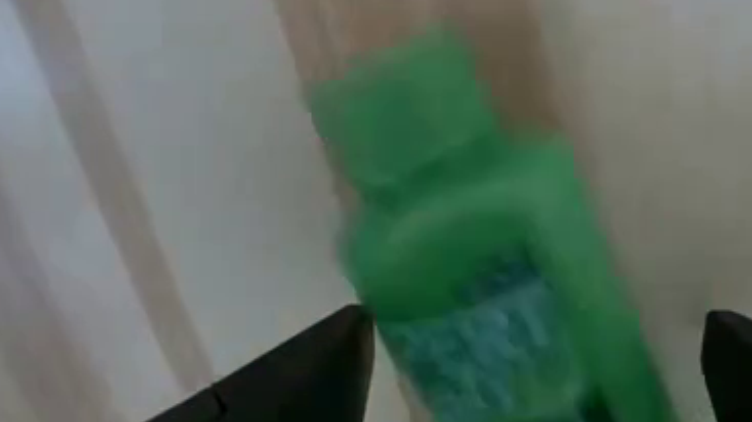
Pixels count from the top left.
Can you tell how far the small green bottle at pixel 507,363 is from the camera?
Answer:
Approximately 95mm.
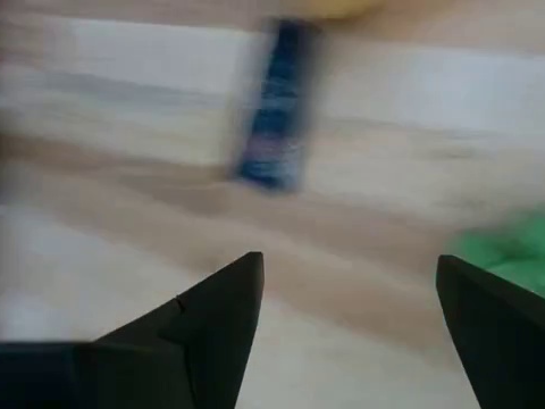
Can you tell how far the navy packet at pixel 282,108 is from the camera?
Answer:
Approximately 239mm.
